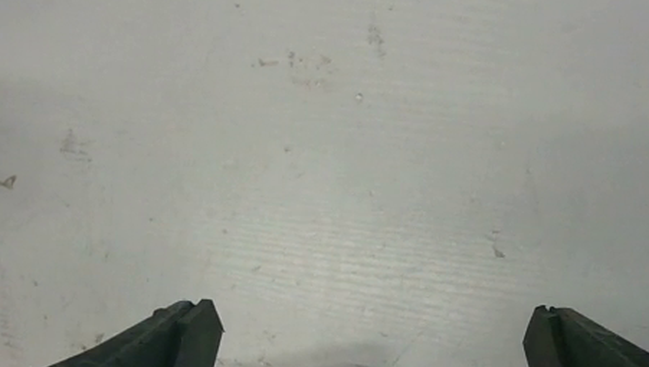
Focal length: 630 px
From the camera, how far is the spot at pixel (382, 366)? ~25.4 cm
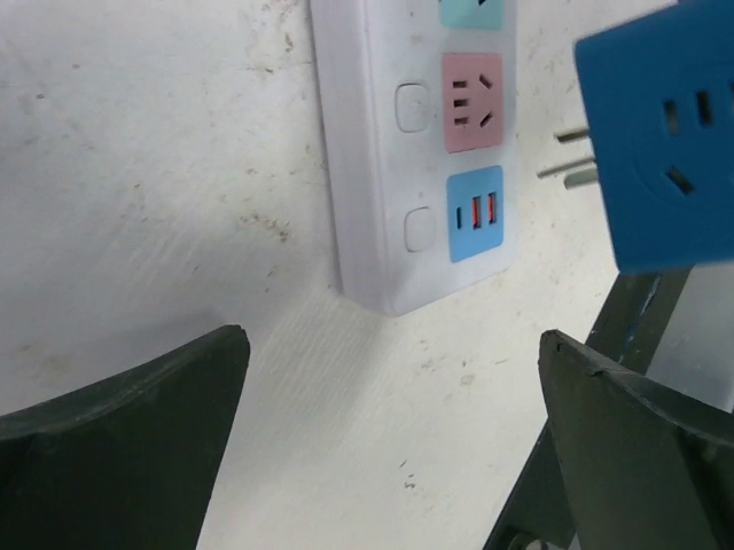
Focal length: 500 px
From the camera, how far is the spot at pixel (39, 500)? ~7.0 cm
